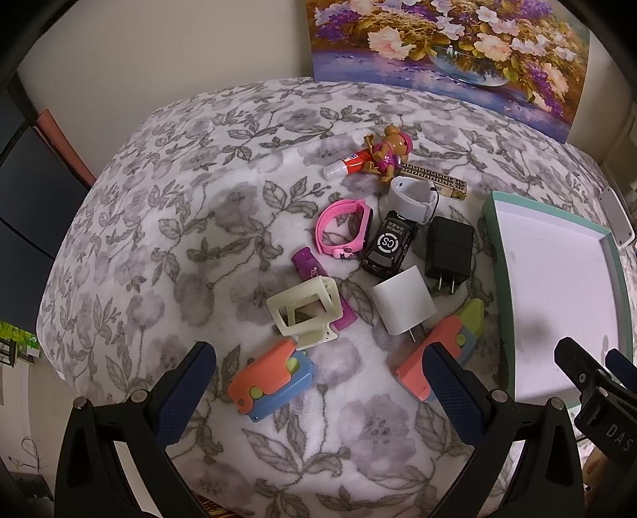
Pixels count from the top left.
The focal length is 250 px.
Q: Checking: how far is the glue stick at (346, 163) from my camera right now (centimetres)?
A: 25.1 centimetres
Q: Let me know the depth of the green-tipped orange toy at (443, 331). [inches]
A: 6.7 inches
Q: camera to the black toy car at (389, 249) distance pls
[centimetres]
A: 19.4 centimetres
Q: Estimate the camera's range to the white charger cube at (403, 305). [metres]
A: 0.174 metres
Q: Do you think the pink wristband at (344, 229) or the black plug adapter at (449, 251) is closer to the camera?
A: The black plug adapter
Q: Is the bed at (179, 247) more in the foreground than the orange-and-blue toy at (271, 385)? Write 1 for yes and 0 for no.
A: 0
